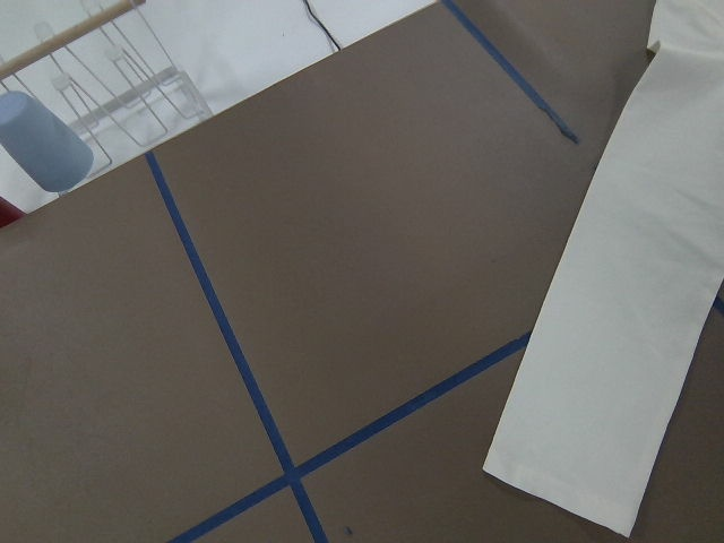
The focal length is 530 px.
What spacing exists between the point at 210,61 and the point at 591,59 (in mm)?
529

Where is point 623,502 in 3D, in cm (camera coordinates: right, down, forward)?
(20.7, 18.1, 41.5)

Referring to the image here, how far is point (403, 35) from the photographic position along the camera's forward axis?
24.67 inches

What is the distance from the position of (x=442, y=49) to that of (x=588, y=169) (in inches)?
8.71

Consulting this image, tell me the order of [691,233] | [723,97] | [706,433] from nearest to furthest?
[706,433], [691,233], [723,97]

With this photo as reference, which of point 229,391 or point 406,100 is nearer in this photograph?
point 229,391

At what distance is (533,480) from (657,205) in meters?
0.28

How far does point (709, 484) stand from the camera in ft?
1.35

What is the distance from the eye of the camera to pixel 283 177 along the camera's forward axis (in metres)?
0.57

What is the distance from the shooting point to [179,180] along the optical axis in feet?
1.94

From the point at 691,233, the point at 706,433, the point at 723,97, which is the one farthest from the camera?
the point at 723,97

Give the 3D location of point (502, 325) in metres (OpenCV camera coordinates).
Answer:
(0.128, 0.046, 0.482)

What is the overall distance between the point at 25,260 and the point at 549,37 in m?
0.64

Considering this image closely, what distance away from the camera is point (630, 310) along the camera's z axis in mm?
472

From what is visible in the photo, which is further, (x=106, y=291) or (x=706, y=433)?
(x=106, y=291)

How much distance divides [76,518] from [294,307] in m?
0.27

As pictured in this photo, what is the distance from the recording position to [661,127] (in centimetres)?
53.5

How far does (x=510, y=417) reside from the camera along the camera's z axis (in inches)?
17.76

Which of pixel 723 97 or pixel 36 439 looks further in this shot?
pixel 723 97

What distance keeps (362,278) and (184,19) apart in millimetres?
583

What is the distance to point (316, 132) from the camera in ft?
1.94

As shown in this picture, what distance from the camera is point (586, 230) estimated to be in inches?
19.90

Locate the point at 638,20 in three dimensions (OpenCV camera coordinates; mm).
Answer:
(311, -286, 591)
